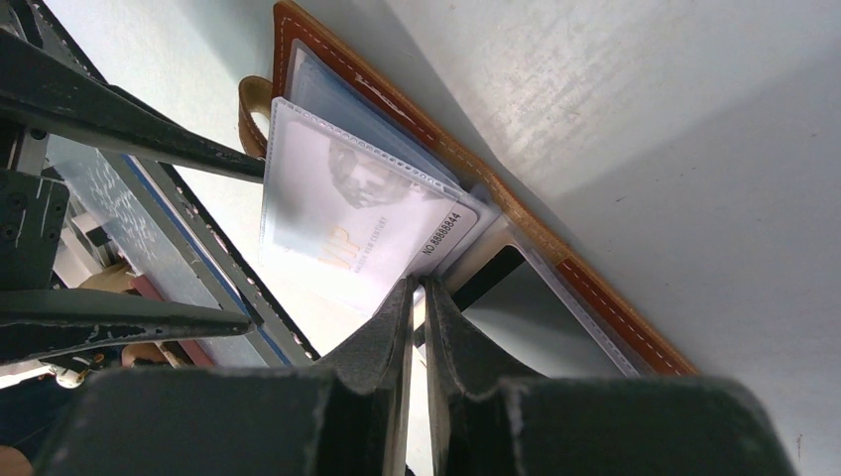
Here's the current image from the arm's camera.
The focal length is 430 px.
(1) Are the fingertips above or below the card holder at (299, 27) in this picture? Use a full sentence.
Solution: In the picture, the fingertips are below the card holder at (299, 27).
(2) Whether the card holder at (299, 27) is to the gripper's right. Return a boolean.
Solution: False
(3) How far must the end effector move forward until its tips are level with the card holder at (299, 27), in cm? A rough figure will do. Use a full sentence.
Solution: Depth-wise, along the approach, the card holder at (299, 27) lies in front of the fingers by 3 cm.
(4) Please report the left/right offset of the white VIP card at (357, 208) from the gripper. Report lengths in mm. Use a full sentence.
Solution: In the left-right direction, the white VIP card at (357, 208) is displaced from the claw by 18 mm left.
